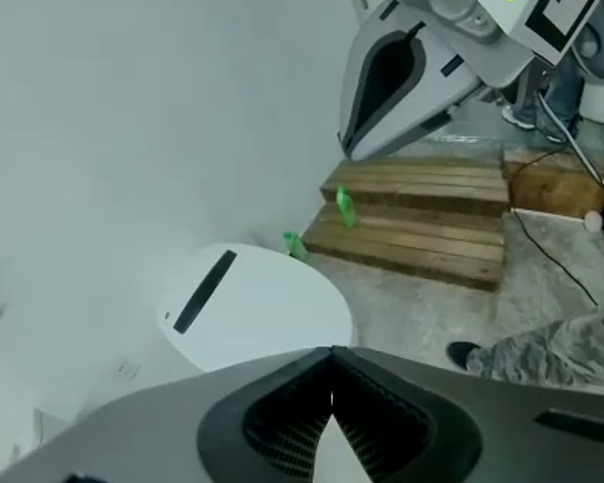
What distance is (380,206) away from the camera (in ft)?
4.105

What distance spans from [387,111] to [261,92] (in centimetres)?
108.5

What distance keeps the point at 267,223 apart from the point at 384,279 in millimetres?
641

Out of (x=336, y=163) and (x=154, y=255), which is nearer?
(x=154, y=255)

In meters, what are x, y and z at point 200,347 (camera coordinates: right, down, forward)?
(-0.290, 0.296, 0.609)

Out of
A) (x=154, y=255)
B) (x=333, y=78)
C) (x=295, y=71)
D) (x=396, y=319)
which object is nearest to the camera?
(x=154, y=255)

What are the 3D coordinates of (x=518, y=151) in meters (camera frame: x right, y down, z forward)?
(1.057, -0.444, 0.805)

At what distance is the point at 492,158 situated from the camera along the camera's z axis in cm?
96.5

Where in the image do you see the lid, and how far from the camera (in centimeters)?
(252,304), 65.0 centimeters

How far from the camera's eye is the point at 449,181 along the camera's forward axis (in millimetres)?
1015

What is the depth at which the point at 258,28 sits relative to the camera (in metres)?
0.870

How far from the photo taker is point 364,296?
105.9 cm

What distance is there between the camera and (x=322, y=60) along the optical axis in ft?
4.057

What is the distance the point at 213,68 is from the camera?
79.1cm

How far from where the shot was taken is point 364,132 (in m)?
0.151

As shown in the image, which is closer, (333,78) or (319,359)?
(319,359)

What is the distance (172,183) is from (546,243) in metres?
1.643

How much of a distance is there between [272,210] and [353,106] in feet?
3.436
